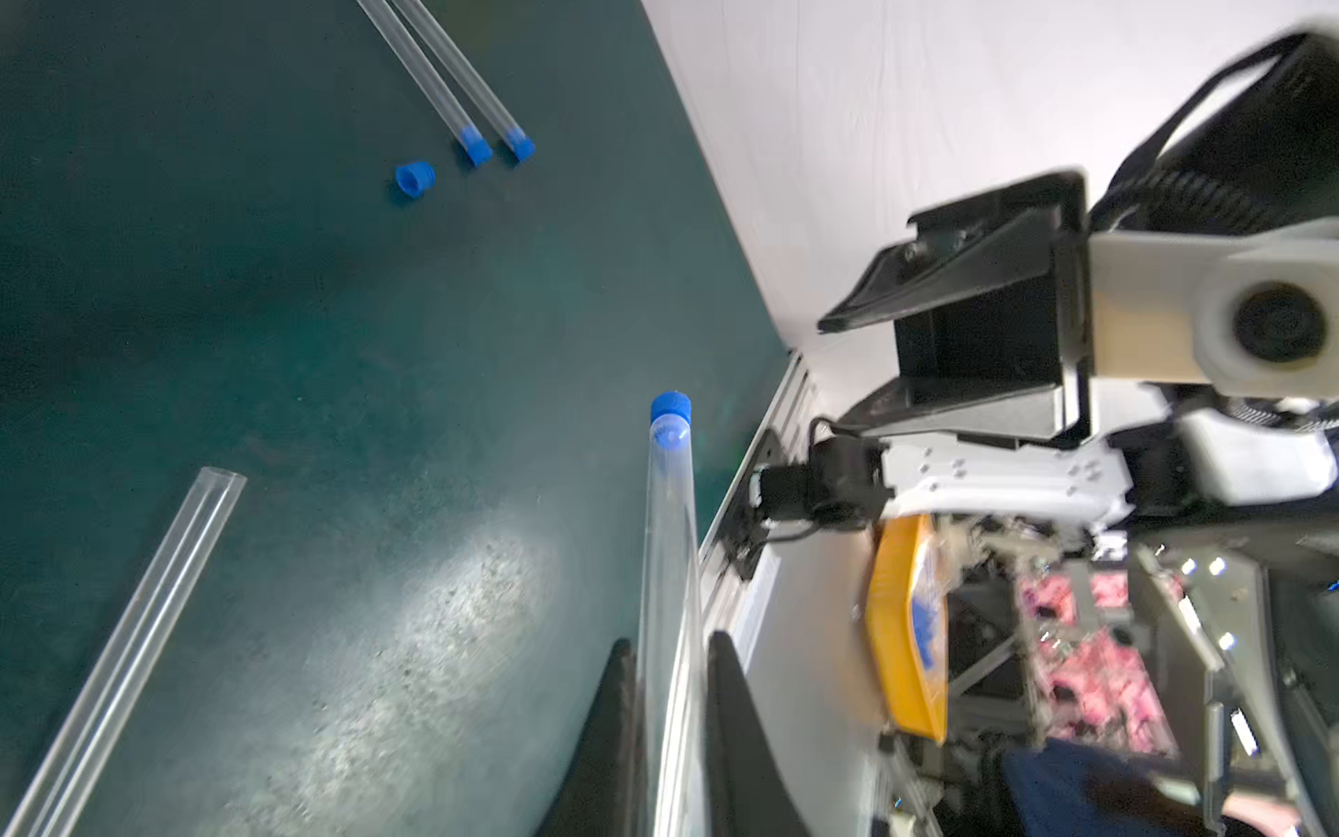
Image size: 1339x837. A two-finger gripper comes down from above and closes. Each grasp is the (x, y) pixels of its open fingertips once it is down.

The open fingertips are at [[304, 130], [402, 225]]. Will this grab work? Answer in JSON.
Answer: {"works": false, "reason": "misses"}

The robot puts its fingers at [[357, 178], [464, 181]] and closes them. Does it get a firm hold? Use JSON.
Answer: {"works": true}

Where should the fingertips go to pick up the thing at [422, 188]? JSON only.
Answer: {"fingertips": [[401, 153], [434, 215]]}

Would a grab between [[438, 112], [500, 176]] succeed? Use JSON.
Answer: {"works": false, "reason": "slips"}

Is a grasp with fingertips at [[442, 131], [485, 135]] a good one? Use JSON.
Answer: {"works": true}

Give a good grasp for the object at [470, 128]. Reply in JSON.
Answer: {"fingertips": [[443, 152], [495, 139]]}

